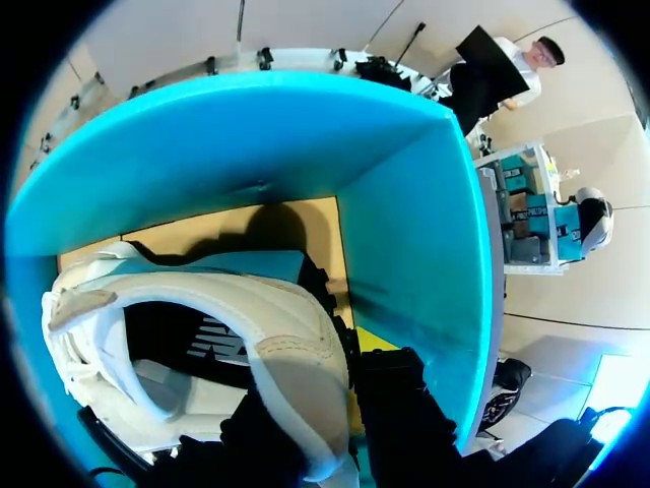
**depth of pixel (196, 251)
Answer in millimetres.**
The camera is separated from pixel (196, 251) by 147 millimetres.

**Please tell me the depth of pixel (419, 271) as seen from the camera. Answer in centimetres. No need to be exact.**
Pixel (419, 271) appears at a camera distance of 10 centimetres.

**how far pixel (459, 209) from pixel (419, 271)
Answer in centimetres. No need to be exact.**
Going straight from pixel (459, 209) to pixel (419, 271) covers 4 centimetres.

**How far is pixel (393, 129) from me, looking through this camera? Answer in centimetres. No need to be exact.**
Along the camera's viewing axis, pixel (393, 129) is 8 centimetres out.

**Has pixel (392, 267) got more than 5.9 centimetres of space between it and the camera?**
Yes.

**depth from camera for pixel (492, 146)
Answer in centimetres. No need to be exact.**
Relative to the camera, pixel (492, 146) sits at a depth of 150 centimetres.

